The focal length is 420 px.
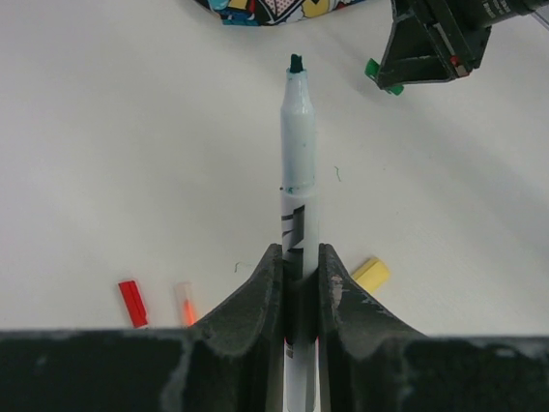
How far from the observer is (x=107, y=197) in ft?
1.265

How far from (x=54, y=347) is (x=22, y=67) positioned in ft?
1.522

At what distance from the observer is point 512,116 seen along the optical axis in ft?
1.520

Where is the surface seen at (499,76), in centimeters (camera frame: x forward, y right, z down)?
(47.9, 27.1, -15.6)

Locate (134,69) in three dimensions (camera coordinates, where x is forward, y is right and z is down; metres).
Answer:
(0.427, -0.139, -0.137)

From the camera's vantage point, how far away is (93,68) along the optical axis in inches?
16.65

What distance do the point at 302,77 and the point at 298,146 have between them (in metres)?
0.016

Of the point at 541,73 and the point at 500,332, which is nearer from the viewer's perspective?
the point at 500,332

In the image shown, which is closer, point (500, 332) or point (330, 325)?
point (330, 325)

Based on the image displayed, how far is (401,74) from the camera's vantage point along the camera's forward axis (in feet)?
1.147

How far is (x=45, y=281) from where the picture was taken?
35.9cm

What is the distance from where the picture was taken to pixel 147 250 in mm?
375

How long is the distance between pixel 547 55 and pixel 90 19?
1.767 ft

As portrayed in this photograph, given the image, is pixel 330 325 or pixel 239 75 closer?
pixel 330 325

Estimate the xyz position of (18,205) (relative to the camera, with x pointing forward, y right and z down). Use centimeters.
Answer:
(37.5, -21.9, -0.1)

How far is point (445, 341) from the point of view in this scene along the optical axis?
1.29 inches

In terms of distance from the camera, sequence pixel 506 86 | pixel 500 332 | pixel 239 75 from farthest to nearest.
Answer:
pixel 506 86, pixel 239 75, pixel 500 332

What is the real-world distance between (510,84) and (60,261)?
1.687ft

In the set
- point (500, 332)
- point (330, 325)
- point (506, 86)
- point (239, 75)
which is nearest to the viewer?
point (330, 325)

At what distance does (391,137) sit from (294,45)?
0.148 meters

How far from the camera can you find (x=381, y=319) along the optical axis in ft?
0.260

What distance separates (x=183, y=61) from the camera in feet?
1.430

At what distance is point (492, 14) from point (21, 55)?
0.419 metres
